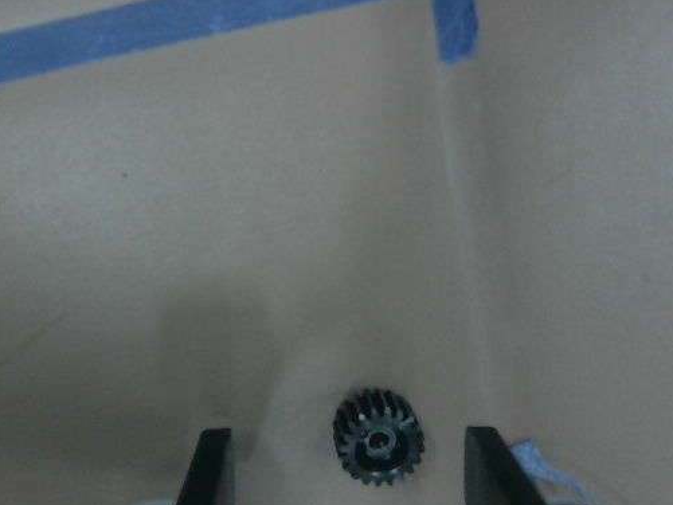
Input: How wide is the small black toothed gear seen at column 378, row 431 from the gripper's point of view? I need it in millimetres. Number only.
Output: 21
